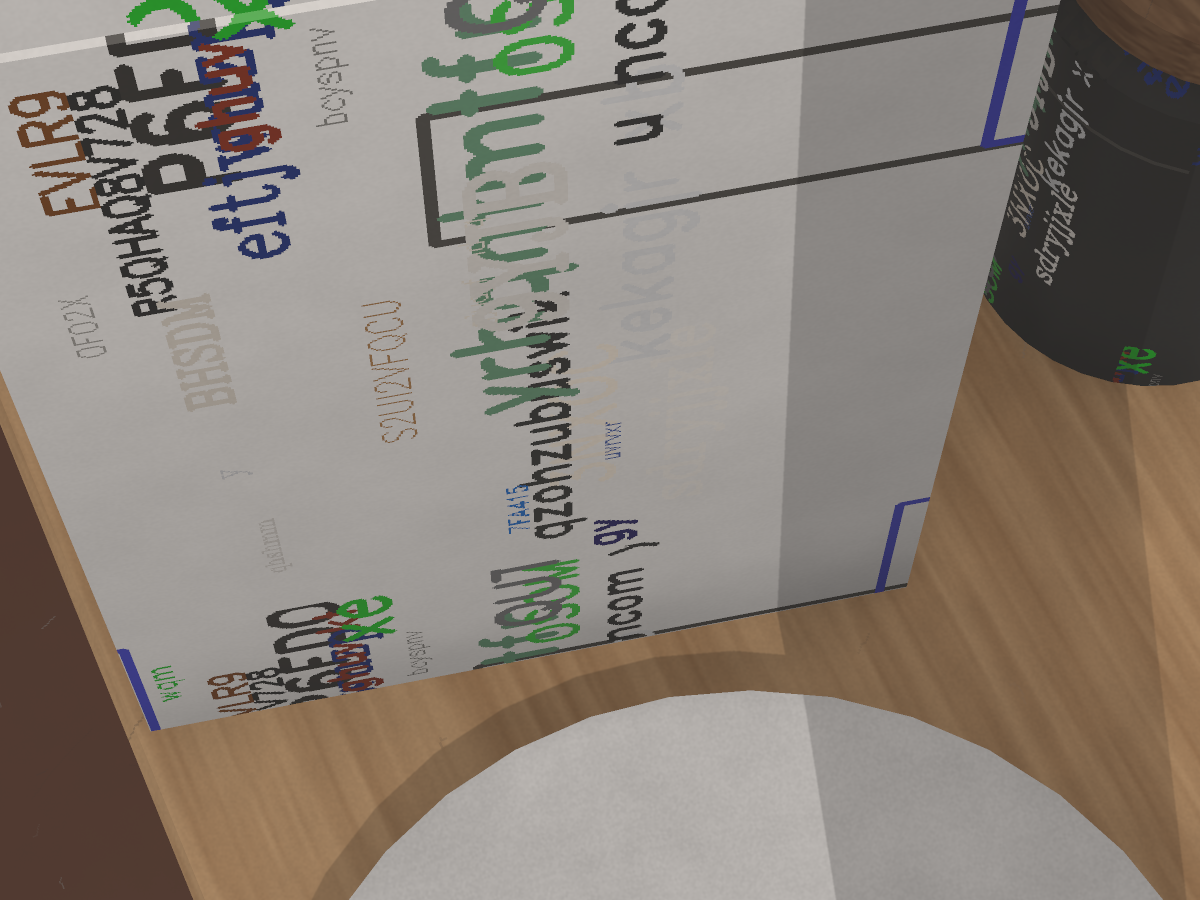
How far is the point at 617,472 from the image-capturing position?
0.47 m

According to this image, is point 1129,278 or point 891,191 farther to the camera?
point 1129,278

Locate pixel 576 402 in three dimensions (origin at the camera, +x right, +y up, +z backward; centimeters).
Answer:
(-0.4, 0.8, -44.2)

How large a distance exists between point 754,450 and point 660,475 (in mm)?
17

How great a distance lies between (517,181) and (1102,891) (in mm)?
197

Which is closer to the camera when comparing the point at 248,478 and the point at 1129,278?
the point at 248,478

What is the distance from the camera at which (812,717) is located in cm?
51.1

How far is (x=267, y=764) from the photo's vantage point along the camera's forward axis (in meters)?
0.53

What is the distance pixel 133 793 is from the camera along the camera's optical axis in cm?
118.3

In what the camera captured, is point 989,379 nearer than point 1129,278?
No

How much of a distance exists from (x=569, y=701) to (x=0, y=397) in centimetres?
13.5

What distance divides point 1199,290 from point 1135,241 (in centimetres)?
2.1

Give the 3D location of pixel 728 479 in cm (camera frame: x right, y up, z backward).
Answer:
(2.3, -0.5, -48.0)

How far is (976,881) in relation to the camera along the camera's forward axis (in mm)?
505

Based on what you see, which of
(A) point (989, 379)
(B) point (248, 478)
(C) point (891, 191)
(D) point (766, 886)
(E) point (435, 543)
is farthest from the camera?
(A) point (989, 379)

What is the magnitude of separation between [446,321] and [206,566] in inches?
3.29

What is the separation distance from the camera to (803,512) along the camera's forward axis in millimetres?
500

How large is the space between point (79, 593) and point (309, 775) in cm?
6.1

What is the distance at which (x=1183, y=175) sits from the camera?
19.16 inches

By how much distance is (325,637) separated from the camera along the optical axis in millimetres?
506

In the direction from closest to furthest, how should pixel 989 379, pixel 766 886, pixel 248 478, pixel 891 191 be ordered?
pixel 891 191, pixel 248 478, pixel 766 886, pixel 989 379

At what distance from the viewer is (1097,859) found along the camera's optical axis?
19.66 inches

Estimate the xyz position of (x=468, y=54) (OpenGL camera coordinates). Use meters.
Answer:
(-0.017, 0.050, -0.348)
